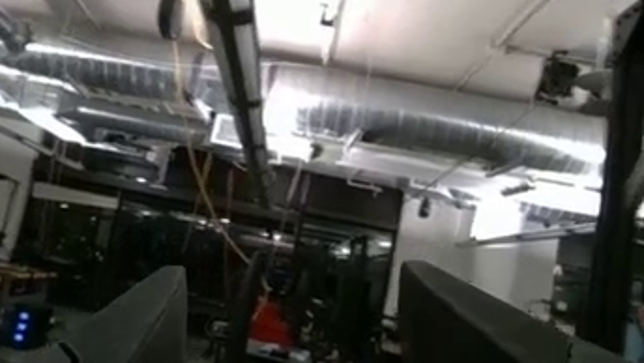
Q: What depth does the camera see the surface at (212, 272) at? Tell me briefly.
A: Roughly 5.71 metres.
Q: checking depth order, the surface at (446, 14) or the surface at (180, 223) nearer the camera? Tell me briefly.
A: That would be the surface at (446, 14).
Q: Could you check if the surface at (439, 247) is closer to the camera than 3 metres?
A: nope
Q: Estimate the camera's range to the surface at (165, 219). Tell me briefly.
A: Estimated at 5.77 metres.
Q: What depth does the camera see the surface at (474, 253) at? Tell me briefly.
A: I'd estimate 5.80 metres.
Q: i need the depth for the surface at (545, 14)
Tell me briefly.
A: Roughly 3.71 metres from the viewpoint.
